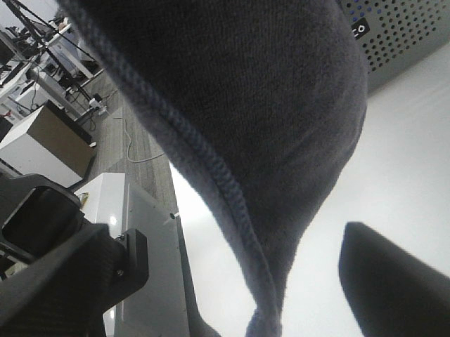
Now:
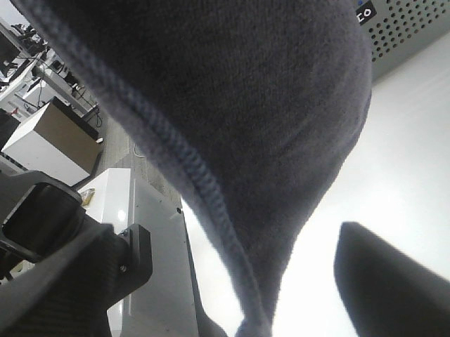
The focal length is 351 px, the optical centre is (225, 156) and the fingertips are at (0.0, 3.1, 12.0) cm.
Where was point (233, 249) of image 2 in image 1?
[252, 246]
